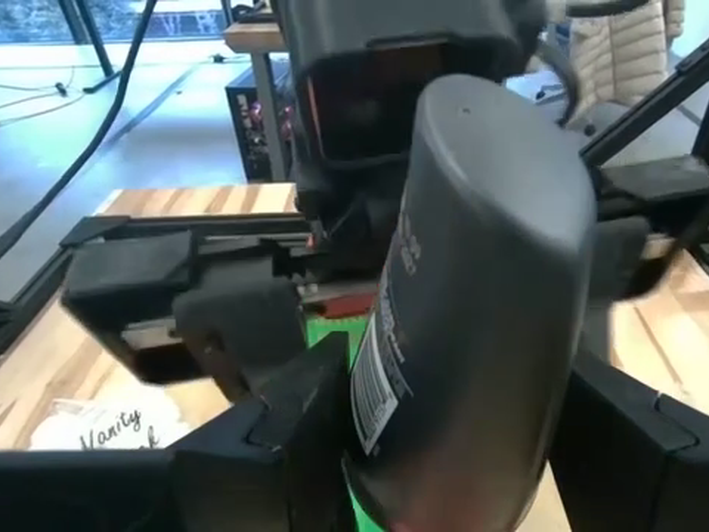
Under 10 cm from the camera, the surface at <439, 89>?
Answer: Yes.
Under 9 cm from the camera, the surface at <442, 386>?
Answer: Yes.
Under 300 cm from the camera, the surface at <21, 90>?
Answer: No.
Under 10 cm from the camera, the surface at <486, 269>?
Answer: Yes.
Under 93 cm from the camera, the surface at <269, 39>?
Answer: No.
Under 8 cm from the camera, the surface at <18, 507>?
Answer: Yes.
